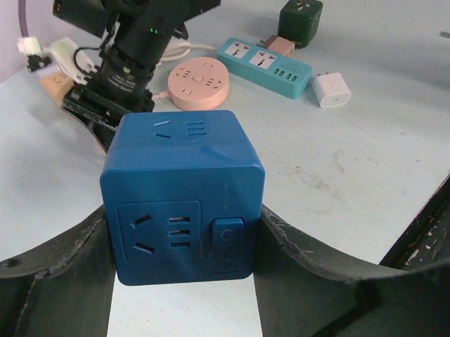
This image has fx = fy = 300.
1. Can you estimate how wide the blue cube-shaped plug adapter @ (182, 177) actually is?
[A] 0.057 meters [B] 0.091 meters [C] 0.035 meters [D] 0.022 meters
[A]
2. Please tell me the depth of the blue cube-shaped plug adapter @ (182, 177) as seen from the camera.
[A] 0.104 meters [B] 0.061 meters
[A]
